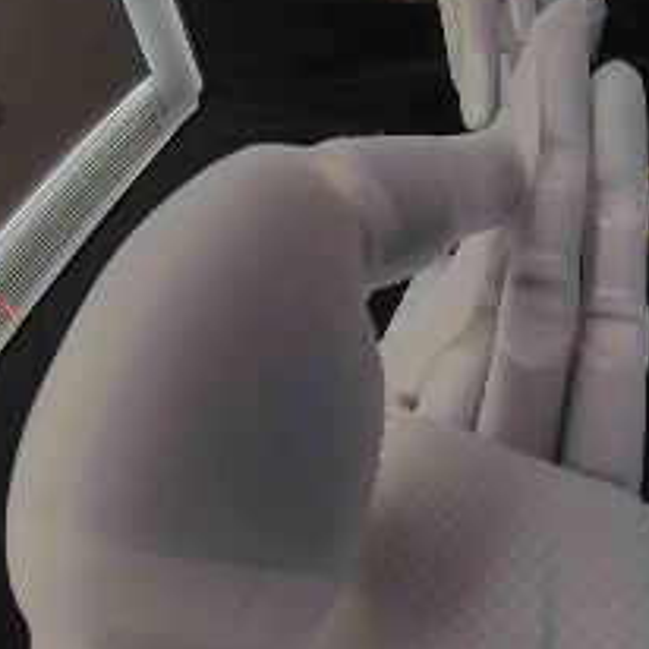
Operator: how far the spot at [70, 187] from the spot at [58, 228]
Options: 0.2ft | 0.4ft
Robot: 0.4ft
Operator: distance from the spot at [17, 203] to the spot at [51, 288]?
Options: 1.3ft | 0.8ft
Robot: 0.8ft
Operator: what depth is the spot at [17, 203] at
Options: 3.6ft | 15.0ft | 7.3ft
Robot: 3.6ft
